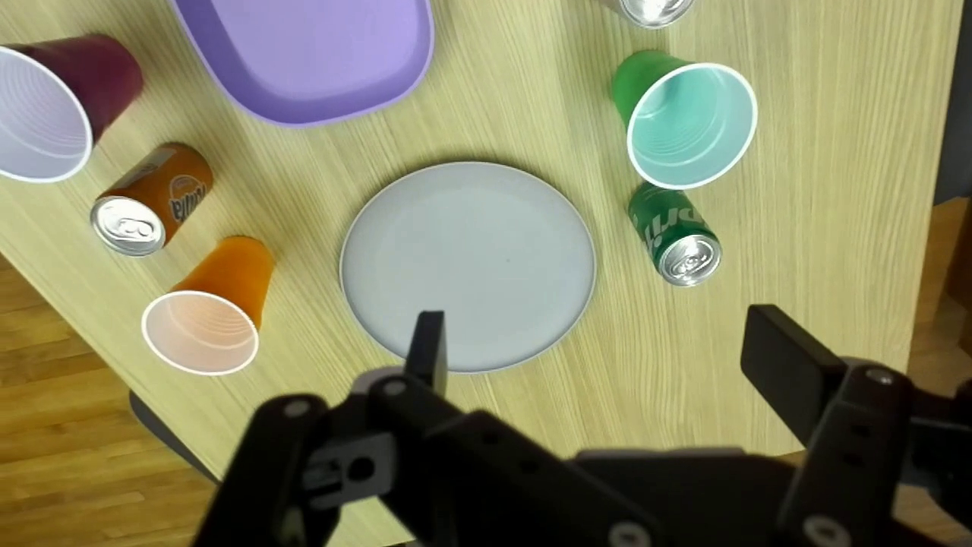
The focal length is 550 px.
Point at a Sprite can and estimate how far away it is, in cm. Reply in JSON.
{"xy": [674, 235], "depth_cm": 46.4}
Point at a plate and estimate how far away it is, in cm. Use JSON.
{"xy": [468, 258], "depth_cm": 57.7}
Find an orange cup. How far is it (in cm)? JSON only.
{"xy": [227, 281], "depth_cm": 47.2}
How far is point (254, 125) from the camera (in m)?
0.492
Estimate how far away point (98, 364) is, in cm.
155.8
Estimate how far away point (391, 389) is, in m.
0.112
